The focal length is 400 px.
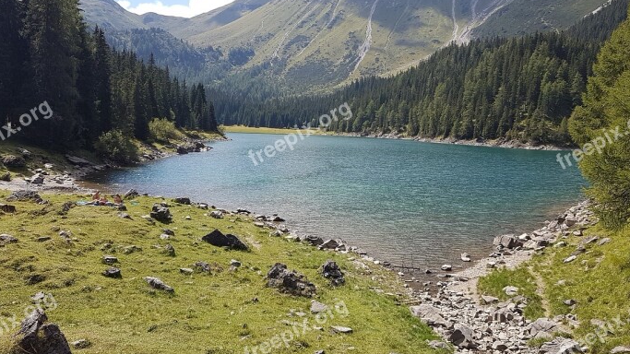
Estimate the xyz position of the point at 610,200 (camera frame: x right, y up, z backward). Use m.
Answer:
(16.12, -1.28, -21.52)

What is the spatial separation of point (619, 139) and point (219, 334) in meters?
22.4

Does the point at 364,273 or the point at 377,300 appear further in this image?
the point at 364,273

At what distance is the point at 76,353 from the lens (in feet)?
44.6

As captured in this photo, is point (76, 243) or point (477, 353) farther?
point (76, 243)

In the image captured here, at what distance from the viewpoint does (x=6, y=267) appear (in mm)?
19501

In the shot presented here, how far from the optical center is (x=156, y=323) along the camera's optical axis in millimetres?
17195

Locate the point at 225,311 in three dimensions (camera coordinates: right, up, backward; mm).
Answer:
(-4292, -6441, -19358)

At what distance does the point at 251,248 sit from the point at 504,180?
57.9 m

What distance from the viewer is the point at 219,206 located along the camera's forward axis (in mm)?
50918

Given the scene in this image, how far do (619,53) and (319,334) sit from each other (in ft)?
131

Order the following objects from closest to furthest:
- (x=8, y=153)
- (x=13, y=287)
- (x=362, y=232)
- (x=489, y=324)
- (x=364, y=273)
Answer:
(x=13, y=287), (x=489, y=324), (x=364, y=273), (x=362, y=232), (x=8, y=153)

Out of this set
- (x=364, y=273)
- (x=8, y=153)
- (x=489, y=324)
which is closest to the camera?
(x=489, y=324)

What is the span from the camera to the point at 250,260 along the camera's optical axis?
27593mm

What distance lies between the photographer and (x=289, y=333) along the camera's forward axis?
58.2 feet

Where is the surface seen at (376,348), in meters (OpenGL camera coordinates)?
(2.73, -7.56, -17.67)

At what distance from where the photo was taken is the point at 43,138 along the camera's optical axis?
68.7 m

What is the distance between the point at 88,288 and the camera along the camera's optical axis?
1918 centimetres

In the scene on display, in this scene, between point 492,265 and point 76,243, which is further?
point 492,265

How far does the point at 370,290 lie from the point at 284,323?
859 cm

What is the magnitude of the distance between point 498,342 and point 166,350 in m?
15.6

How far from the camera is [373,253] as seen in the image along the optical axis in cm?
3539

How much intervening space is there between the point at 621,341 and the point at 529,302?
626 centimetres
